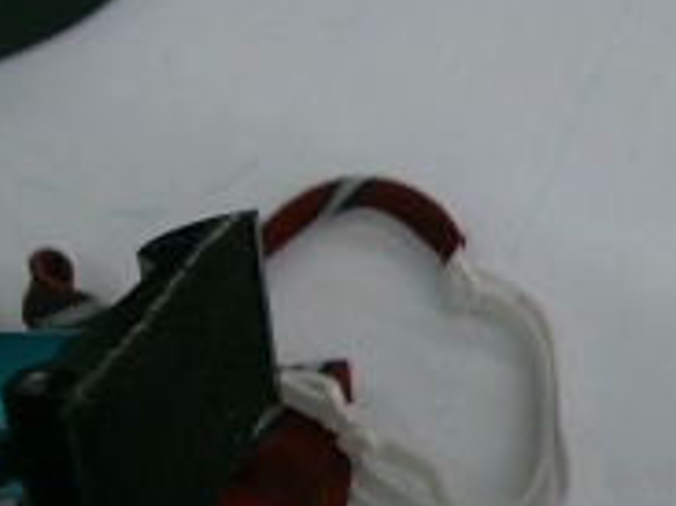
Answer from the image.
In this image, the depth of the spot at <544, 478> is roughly 7 in.
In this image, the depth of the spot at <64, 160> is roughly 9 in.
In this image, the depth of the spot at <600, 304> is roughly 8 in.
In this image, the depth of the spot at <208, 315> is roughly 3 in.
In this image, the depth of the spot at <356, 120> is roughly 9 in.
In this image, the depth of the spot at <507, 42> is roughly 9 in.
